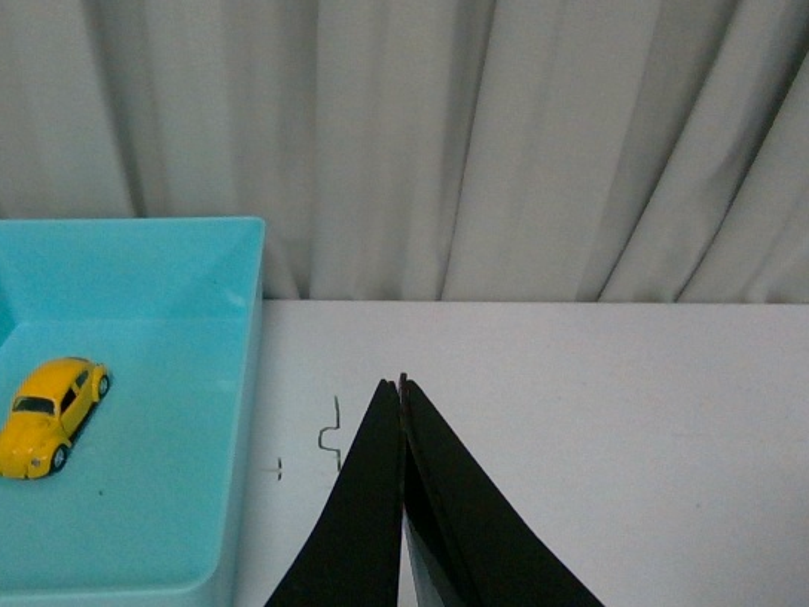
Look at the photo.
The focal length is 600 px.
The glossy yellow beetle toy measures 2 inches across.
